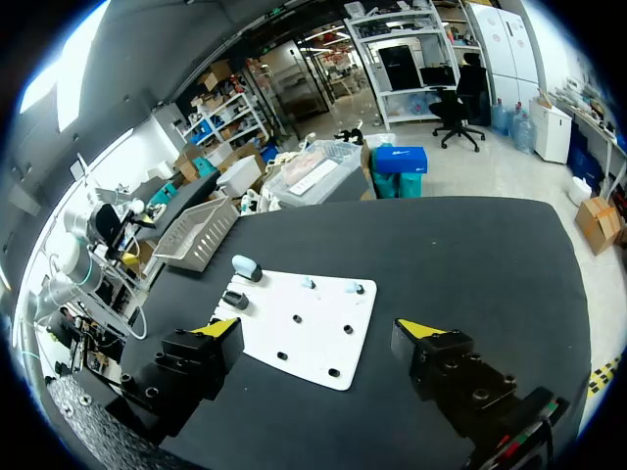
Prompt: How far does the spot at pixel 450,304 lie from the point of view of this shot? Answer in inches. Number only.
Response: 8.8

Prompt: For this image, determine the depth of the board seen at 309,317. Answer in inches. Number only.
Response: 11.4

Prompt: Tell me which of the spot at pixel 478,199 and the spot at pixel 330,137 is more distant from the lens.
Response: spot at pixel 330,137

Prompt: What's the z-distance of the spot at pixel 356,181 from the camera? Answer in inches. Number only.
Response: 31.7

Prompt: How far away does the spot at pixel 354,83 sit from the point where this was shot? Answer in inches. Number only.
Response: 150.9

Prompt: Distance of the spot at pixel 323,183 from the lens? Answer in inches. Number only.
Response: 26.6

Prompt: From the camera, how far is the spot at pixel 472,117? Answer in inches. Number only.
Response: 69.0

